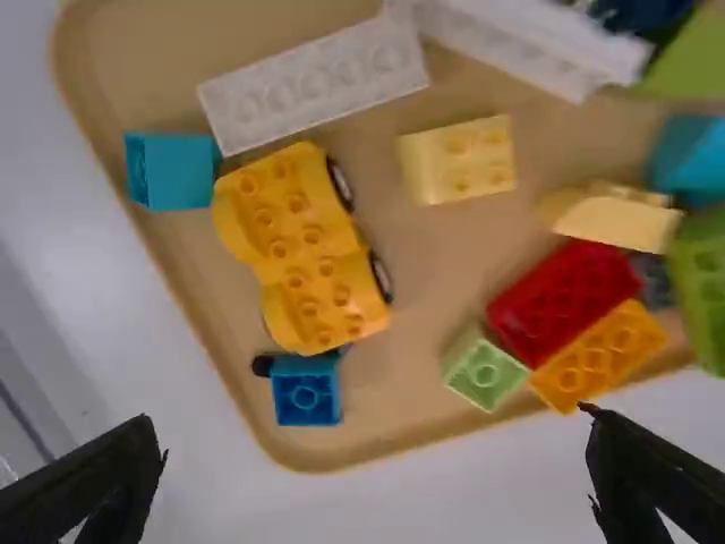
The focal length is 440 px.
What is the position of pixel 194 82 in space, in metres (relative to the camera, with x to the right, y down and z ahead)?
(-0.081, -0.089, 0.200)

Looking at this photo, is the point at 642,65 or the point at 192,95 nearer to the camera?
the point at 642,65

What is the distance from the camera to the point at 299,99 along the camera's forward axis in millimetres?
192

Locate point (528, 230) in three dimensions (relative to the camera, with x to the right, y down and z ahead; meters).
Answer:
(0.076, -0.022, 0.216)

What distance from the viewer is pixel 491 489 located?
27.2 cm

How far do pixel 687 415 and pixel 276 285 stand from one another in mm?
240

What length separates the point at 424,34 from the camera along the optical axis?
0.190m

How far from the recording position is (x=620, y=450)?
0.272ft

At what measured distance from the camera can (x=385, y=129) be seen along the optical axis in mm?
204

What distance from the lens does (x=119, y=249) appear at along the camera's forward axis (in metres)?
0.232

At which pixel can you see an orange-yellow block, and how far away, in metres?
[599,356], 0.213 metres

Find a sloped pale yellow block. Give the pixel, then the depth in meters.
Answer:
(613,220), 0.182 meters

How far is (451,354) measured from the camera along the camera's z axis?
9.19 inches

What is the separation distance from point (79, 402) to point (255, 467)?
113mm

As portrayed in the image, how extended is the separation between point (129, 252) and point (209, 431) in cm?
11.6

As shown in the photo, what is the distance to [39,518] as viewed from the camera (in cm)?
6.2

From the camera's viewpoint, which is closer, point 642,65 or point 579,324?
point 642,65

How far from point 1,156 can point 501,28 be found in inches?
9.50
